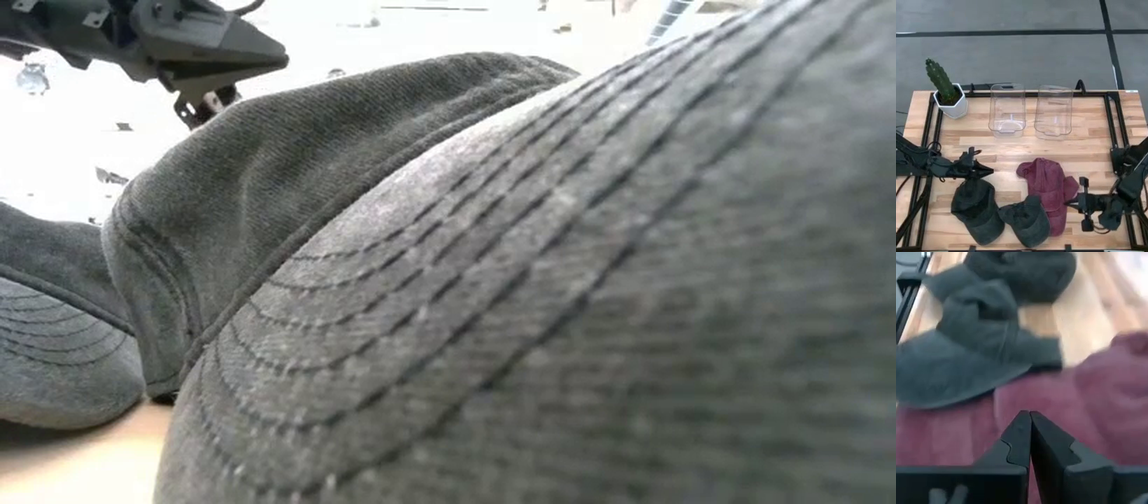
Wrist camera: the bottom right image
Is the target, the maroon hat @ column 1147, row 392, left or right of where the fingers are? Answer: Right.
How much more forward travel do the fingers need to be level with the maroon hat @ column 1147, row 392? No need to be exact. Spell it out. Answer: Seventy-seven millimetres.
